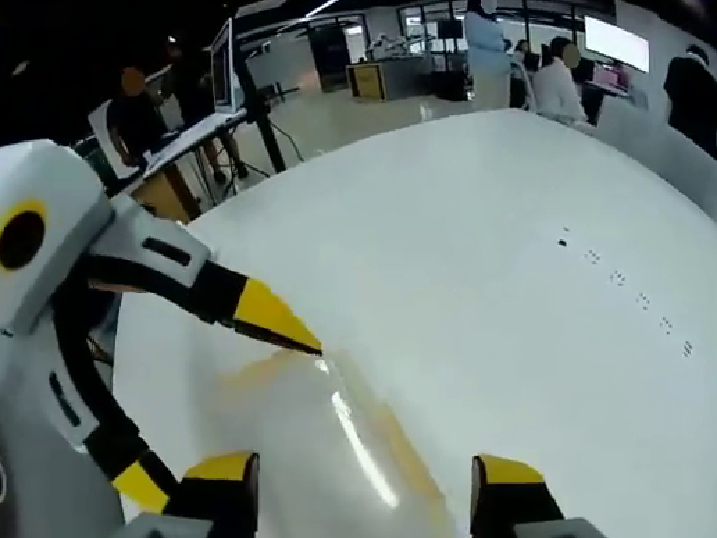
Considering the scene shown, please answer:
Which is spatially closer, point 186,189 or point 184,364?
point 184,364

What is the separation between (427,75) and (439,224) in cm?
461.4

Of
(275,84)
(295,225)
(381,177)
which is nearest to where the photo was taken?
(295,225)

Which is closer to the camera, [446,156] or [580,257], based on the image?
[580,257]

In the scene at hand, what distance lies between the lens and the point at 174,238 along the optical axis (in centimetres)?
11.8

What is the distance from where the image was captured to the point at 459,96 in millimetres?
3552

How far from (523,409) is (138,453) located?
0.244m

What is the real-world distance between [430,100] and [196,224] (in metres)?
4.051

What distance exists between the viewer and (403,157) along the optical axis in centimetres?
52.8

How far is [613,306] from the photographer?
0.220 m

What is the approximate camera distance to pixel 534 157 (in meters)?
0.480

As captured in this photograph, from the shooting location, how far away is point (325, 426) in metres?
0.202

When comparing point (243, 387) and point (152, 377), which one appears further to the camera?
point (152, 377)

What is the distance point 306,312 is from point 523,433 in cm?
22.7

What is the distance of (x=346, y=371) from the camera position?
23.4 centimetres

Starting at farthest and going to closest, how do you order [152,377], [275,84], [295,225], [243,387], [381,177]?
[275,84], [381,177], [295,225], [152,377], [243,387]

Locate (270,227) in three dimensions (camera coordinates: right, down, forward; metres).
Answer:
(-0.133, -0.066, 0.431)

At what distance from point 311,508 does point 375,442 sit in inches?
2.75

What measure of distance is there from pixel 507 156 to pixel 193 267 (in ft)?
1.846

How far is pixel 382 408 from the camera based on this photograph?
20.5 cm

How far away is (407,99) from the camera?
147.12 inches

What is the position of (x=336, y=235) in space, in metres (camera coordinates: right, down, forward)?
(-0.027, -0.043, 0.376)

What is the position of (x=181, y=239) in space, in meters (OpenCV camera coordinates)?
(-0.082, -0.017, 0.120)
